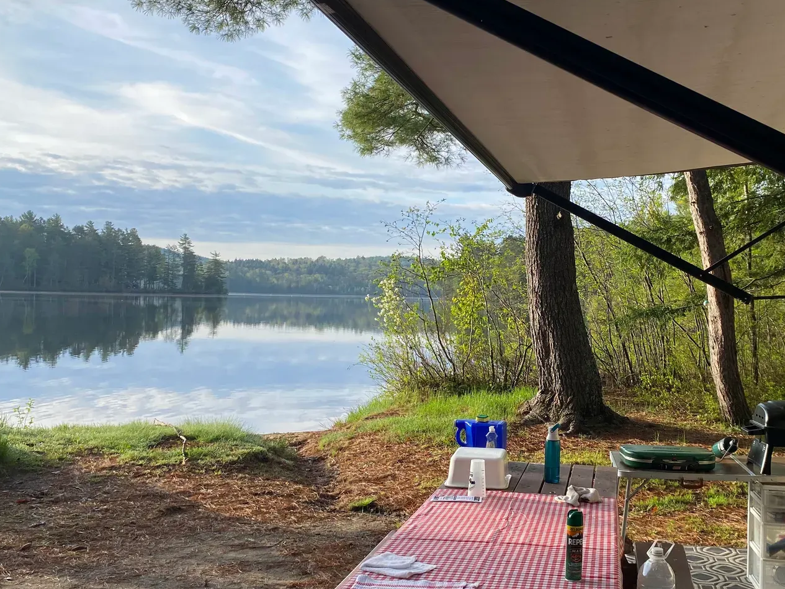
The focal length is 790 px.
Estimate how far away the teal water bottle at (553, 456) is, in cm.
314.1
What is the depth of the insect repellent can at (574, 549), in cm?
190.9
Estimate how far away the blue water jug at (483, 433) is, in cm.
309.0
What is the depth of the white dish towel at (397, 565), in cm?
191.4
